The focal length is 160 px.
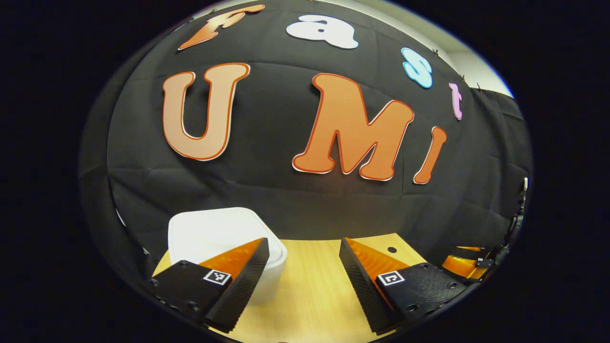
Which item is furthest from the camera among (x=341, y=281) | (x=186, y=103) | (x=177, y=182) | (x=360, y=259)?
(x=177, y=182)

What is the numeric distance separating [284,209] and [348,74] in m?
0.516

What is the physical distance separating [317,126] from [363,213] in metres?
0.403

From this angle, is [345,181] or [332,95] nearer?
[332,95]

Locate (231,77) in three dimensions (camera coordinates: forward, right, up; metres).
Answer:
(0.264, -0.178, 0.265)

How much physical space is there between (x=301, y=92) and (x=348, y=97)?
0.122 m

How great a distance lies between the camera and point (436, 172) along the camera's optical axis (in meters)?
0.480

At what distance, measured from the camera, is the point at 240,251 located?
0.359 ft

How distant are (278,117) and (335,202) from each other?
350 millimetres

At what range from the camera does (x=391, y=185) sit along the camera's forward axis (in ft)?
1.646

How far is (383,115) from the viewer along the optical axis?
1.238 feet

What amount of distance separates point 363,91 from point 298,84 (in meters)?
0.183

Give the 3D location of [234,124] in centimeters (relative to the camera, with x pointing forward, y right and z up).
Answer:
(34.6, -18.2, 14.9)

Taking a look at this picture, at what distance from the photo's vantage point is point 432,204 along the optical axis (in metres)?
0.515

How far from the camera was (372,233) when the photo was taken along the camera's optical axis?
0.602 metres

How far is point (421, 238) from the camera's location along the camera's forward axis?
1.853 ft

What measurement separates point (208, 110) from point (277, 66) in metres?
0.221

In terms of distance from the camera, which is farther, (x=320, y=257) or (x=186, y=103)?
(x=320, y=257)

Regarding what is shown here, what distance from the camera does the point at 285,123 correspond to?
36.8cm

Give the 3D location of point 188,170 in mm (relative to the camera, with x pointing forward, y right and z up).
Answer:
(384, -371, 16)

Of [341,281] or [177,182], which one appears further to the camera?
[177,182]

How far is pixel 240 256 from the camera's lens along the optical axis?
0.100 metres

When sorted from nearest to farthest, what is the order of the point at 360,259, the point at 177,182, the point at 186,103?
the point at 360,259 → the point at 186,103 → the point at 177,182
